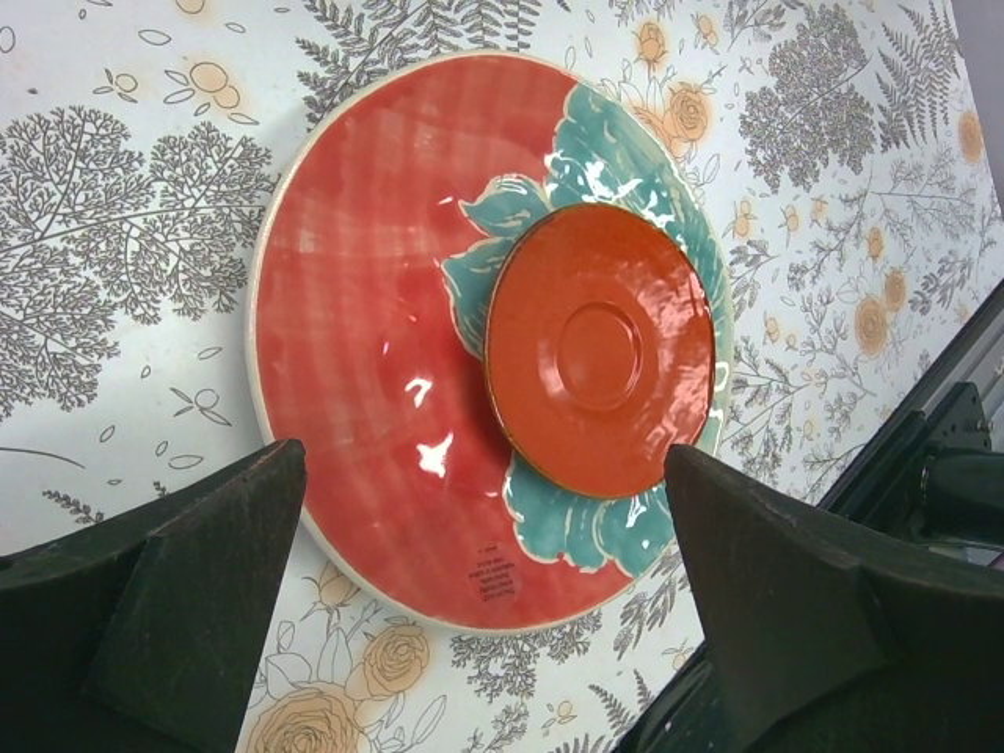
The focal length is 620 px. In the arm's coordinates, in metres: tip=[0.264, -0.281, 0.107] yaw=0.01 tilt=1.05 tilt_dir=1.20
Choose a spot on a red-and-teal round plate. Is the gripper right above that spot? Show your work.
Red-and-teal round plate: pixel (405, 200)
Spot straight below the gripper: (372, 444)
Gap right in the picture ~ 0.010 m
Gap up in the picture ~ 0.087 m
Picture right, in the arm's axes = (cos(yaw), sin(yaw)) = (cos(0.01), sin(0.01)) = (1.000, 0.010)
Picture up, in the arm's axes = (-sin(yaw), cos(yaw)) = (-0.010, 1.000)
Move = gap right * picture right + gap up * picture up = 0.010 * (1.000, 0.010) + 0.087 * (-0.010, 1.000) = (0.009, 0.087) m
Goal = tip + move = (0.264, -0.281) + (0.009, 0.087) = (0.273, -0.194) m
Length of the move = sqrt(0.009**2 + 0.087**2) = 0.087 m
Lined up (within 0.02 m)? 0.087 >= 0.02, so no
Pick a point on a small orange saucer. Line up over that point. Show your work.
Small orange saucer: pixel (601, 338)
Spot straight below the gripper: (372, 444)
Gap right in the picture ~ 0.094 m
Gap up in the picture ~ 0.043 m
Picture right, in the arm's axes = (cos(yaw), sin(yaw)) = (cos(0.01), sin(0.01)) = (1.000, 0.010)
Picture up, in the arm's axes = (-sin(yaw), cos(yaw)) = (-0.010, 1.000)
Move = gap right * picture right + gap up * picture up = 0.094 * (1.000, 0.010) + 0.043 * (-0.010, 1.000) = (0.094, 0.044) m
Goal = tip + move = (0.264, -0.281) + (0.094, 0.044) = (0.358, -0.237) m
Length of the move = sqrt(0.094**2 + 0.044**2) = 0.104 m
Lined up to begin with (within 0.02 m)? 0.104 >= 0.02, so no
